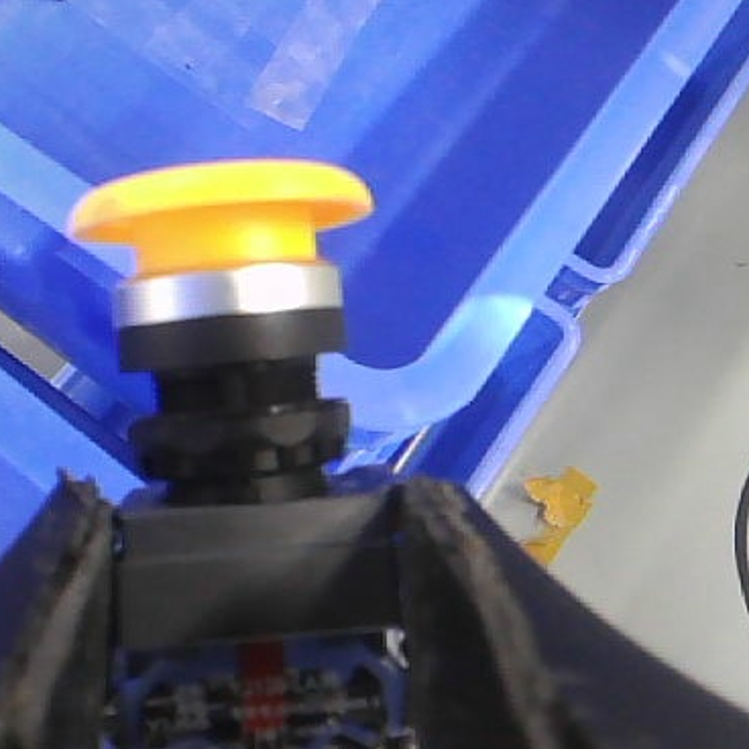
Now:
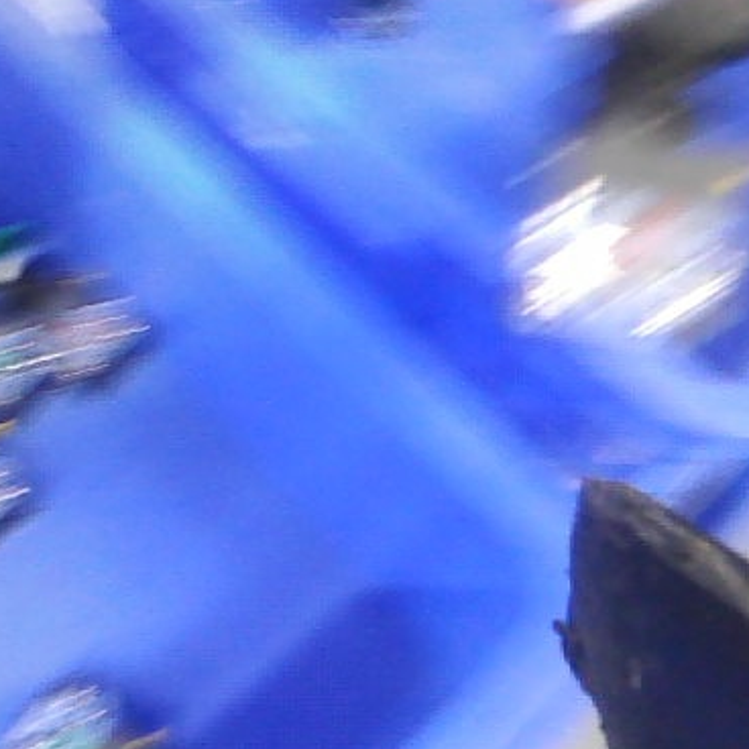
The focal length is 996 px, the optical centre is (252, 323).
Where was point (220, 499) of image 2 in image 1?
out of view
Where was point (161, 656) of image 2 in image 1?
out of view
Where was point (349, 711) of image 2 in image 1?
out of view
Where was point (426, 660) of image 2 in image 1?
hidden
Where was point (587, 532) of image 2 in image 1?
on the gripper
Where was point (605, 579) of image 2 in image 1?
on the gripper
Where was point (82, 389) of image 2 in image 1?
out of view
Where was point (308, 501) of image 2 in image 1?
out of view
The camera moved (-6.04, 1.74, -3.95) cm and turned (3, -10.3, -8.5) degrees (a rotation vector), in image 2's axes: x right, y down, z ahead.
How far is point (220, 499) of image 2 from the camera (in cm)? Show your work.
In image 1: out of view, so can't triangulate
Depth ≈ 41.0 cm
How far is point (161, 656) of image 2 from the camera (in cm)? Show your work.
In image 1: out of view, so can't triangulate
Depth ≈ 38.0 cm
